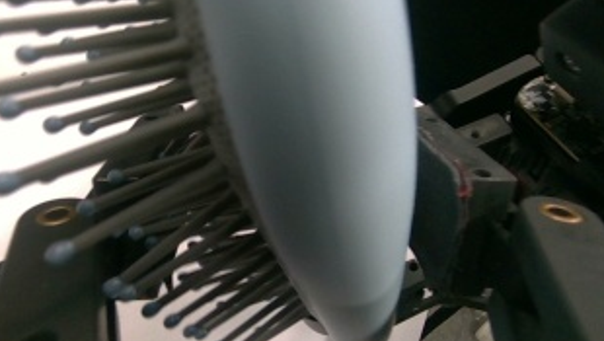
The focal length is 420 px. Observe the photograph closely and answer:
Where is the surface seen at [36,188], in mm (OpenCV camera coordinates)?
(-137, 9, 206)

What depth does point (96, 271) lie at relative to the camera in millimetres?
62

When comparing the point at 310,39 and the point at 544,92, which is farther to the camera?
the point at 544,92

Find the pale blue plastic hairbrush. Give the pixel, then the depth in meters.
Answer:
(310,129), 0.052 meters

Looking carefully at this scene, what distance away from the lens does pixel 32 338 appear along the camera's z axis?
0.050m

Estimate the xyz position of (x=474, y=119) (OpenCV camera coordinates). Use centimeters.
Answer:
(6.1, -1.8, 15.6)

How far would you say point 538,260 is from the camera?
0.228 ft

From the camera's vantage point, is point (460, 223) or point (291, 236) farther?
point (460, 223)

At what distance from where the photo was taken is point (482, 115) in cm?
15.6

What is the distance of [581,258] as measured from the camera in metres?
0.068

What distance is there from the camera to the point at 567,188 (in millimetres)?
137

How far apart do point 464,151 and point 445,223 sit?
0.021 metres

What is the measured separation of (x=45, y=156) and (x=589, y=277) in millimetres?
242

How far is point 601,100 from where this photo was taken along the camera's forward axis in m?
0.130

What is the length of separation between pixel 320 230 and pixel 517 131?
0.115 meters

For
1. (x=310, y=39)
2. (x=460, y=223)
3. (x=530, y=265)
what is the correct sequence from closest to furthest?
(x=310, y=39), (x=530, y=265), (x=460, y=223)

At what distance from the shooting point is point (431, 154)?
4.40 inches

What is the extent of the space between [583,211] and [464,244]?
0.080 ft
